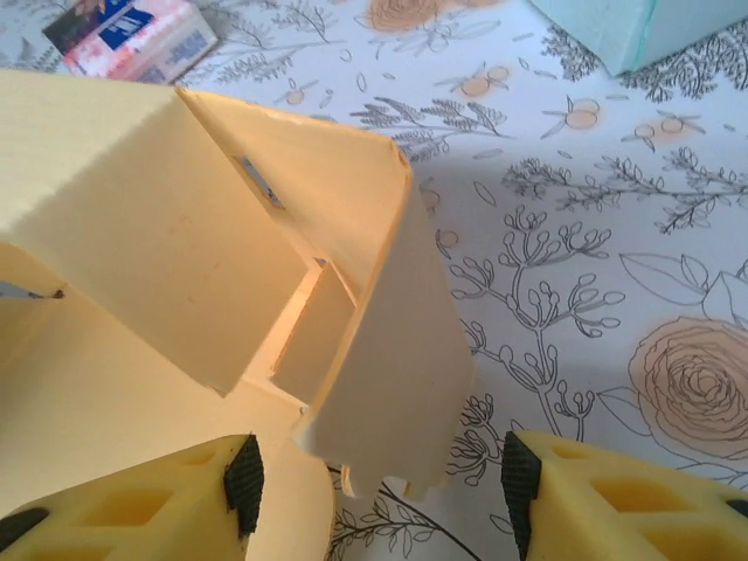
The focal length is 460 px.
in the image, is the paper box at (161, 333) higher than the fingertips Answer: yes
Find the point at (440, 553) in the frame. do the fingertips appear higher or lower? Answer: higher
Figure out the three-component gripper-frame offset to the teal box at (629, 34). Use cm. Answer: right by 8.9 cm, up by 8.3 cm and forward by 11.1 cm
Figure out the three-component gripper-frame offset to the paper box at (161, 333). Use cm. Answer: left by 4.3 cm, up by 2.5 cm and forward by 0.7 cm
